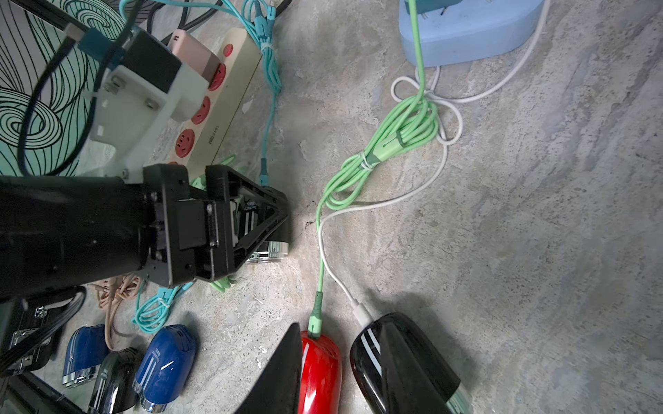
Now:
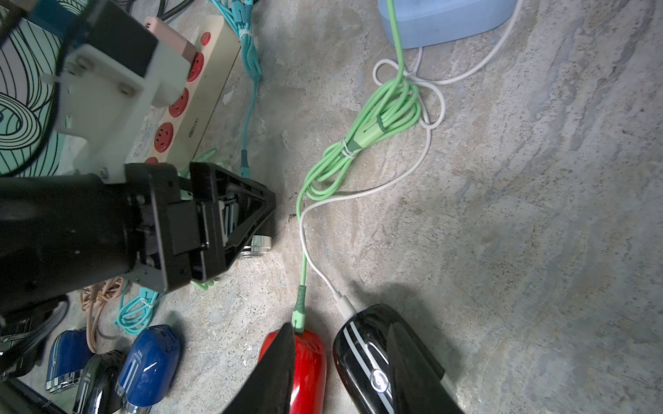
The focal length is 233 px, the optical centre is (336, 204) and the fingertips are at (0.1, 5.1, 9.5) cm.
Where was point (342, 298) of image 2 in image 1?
[358, 305]
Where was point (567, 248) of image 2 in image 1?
[581, 265]
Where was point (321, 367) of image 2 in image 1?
[337, 372]
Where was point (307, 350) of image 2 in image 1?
[324, 354]
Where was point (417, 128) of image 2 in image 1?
[434, 143]
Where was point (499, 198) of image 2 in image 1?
[514, 214]
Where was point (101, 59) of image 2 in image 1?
[132, 78]
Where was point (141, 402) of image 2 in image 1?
[157, 399]
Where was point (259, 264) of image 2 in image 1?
[275, 269]
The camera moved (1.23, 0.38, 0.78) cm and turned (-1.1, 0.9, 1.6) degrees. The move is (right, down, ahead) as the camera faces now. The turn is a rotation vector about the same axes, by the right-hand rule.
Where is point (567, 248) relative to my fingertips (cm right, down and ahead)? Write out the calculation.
Same point in image 1: (581, 265)
Lens distortion: small
Corrected for the turn = (581, 265) rotated by (1.1, -0.9, -1.6) degrees = (574, 253)
Disparity in x = 574 - 567 = 7 px, too small to triangulate
Depth by eye ≈ 13.7 cm
Right of the camera ≈ 13.6 cm
Down from the camera ≈ 2.4 cm
From the fingertips = (right, down, depth) - fingertips = (13.6, 2.4, 13.7) - (0.1, 5.1, 9.5) = (13.5, -2.7, 4.2) cm
Between the fingers? no
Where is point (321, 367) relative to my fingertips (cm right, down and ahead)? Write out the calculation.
Same point in image 1: (337, 372)
Lens distortion: small
Corrected for the turn = (337, 372) rotated by (1.1, -0.9, -1.6) degrees = (338, 365)
Disparity in x = 338 - 321 = 17 px
Pixels from centre = 338 - 336 = 2 px
Depth = (focal length · move right - pixels from centre · move ahead) / disparity = (233 · 1.23 - 2 · 0.78) / 17 = (286.59 - 1.56) / 17 = 285.03 / 17 = 16.8 cm
Right of the camera ≈ -1.1 cm
Down from the camera ≈ 11.0 cm
From the fingertips = (right, down, depth) - fingertips = (-1.1, 11.0, 16.8) - (0.1, 5.1, 9.5) = (-1.2, 5.9, 7.3) cm
Between the fingers? no
